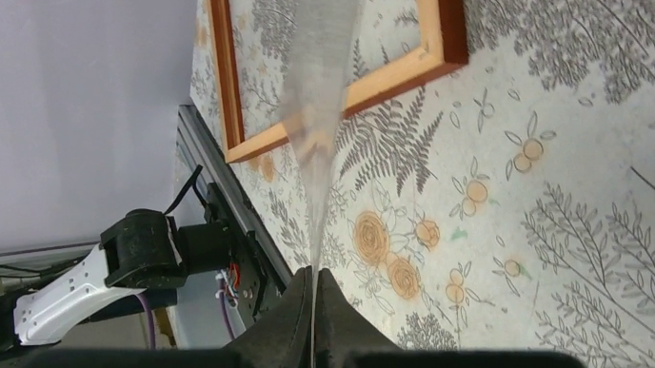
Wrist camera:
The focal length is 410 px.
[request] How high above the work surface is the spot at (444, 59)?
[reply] 0.019 m.
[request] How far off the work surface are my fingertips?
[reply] 0.111 m.
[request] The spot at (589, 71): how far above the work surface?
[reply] 0.000 m.
